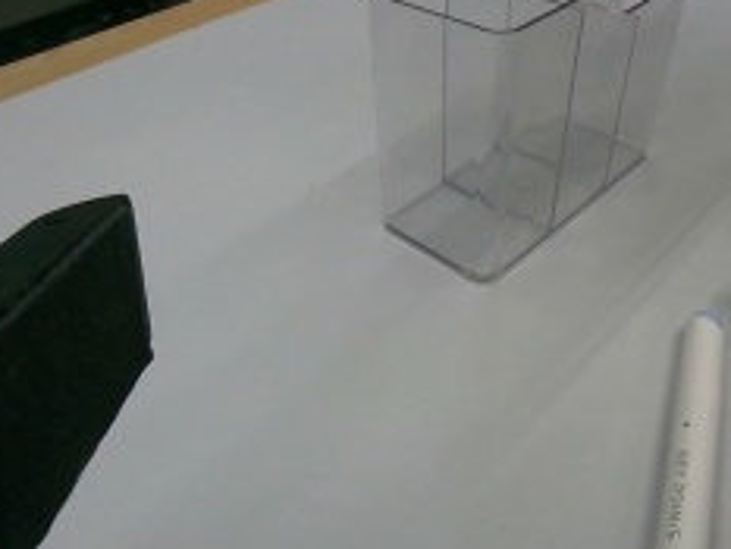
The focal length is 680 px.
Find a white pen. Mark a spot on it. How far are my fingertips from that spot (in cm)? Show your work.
Where the fingertips would meet: pixel (453, 270), depth ≈ 11.2 cm
White pen: pixel (682, 544), depth ≈ 17.5 cm
Forward = object depth - fingertip depth = 17.5 - 11.2 = 6.3 cm
Right of the fingertips ≈ 6.5 cm
Down from the fingertips ≈ 7.2 cm
Straight-line distance = √(forward² + right² + down²) = √(6.3² + 6.5² + 7.2²) = 11.6 cm
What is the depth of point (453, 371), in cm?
23.5
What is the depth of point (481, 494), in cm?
20.0
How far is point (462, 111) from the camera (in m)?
0.23
